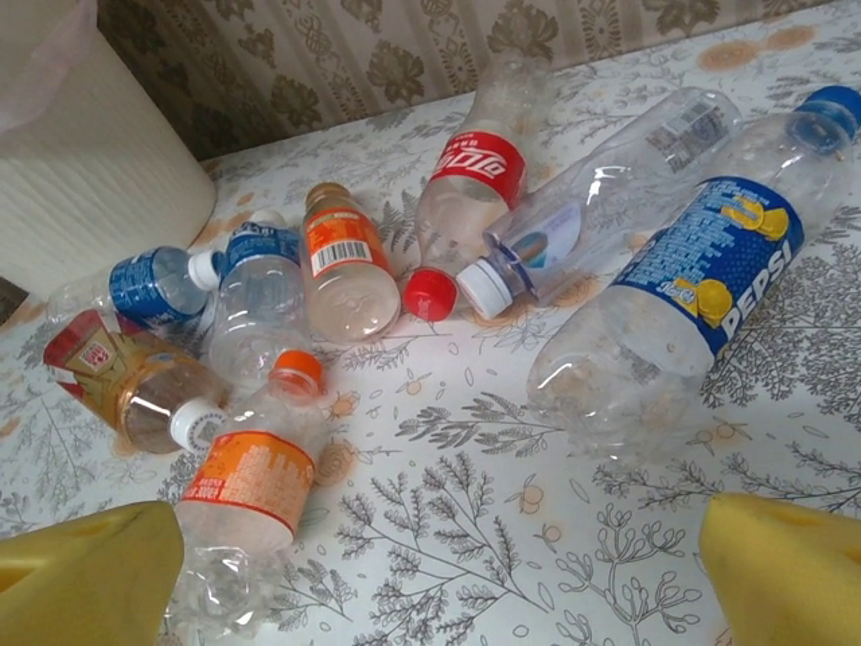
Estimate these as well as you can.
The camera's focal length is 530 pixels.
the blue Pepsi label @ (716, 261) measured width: 1.9 in.
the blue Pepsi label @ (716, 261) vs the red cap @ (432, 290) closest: The blue Pepsi label.
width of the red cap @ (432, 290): 1.2 in.
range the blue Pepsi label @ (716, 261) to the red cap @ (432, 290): 5.7 in.
